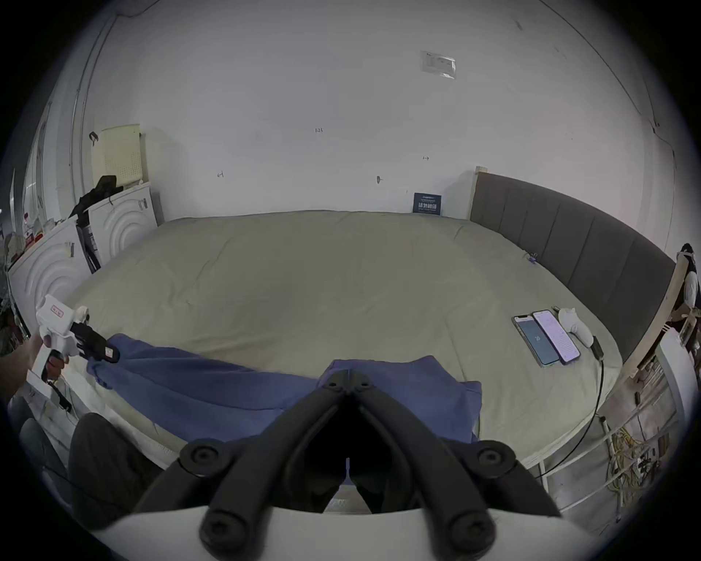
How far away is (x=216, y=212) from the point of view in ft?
3.757

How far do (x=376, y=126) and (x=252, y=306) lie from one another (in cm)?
108.7

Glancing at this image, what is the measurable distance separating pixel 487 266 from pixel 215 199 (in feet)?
4.898

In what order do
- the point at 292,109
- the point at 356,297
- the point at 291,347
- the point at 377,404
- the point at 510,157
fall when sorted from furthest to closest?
the point at 510,157 → the point at 292,109 → the point at 356,297 → the point at 291,347 → the point at 377,404

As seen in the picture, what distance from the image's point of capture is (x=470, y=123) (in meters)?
0.863

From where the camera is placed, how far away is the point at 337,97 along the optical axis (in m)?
0.829

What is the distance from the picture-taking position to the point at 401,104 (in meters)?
0.845

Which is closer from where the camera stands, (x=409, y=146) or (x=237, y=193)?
(x=409, y=146)

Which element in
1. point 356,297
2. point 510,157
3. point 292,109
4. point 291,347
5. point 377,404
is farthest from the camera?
point 510,157

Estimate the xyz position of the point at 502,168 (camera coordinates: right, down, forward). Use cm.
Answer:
(100.0, -73.8, 99.0)

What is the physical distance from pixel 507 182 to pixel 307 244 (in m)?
0.937

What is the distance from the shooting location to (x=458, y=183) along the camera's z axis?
1.072 m

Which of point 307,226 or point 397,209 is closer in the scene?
point 307,226

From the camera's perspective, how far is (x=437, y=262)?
0.581m

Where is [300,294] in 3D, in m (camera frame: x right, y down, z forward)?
(-0.107, 0.030, 0.437)

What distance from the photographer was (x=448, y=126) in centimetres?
89.4

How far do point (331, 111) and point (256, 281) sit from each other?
1.004 meters

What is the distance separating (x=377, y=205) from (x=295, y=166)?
1.722 ft

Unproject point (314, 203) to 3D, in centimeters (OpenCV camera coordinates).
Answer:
(-20.9, -45.5, 115.1)

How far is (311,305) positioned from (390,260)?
0.280m

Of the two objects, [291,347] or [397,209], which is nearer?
[291,347]

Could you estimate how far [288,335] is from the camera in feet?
1.124

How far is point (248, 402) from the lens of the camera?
209 mm
